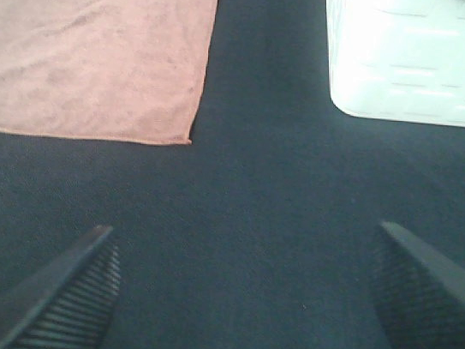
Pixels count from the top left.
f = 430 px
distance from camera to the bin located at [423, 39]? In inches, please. 14
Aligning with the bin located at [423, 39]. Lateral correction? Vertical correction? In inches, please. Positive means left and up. (-6, +1)
